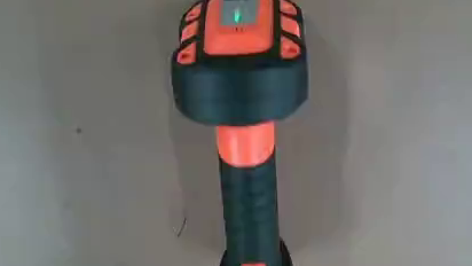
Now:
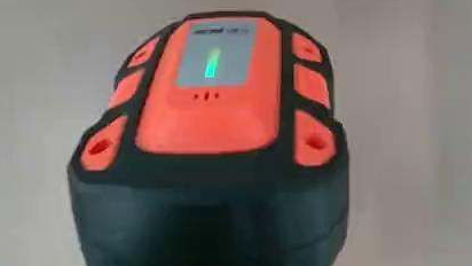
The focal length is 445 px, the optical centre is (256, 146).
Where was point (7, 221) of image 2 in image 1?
out of view
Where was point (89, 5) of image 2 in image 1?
out of view
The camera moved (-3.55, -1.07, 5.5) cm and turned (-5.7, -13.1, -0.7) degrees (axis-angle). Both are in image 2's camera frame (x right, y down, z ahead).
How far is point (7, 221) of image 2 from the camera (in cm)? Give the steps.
In image 1: out of view, so can't triangulate
Depth by eye ~ 34.2 cm
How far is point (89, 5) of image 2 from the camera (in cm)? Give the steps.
In image 1: out of view, so can't triangulate
Depth by eye ~ 26.1 cm
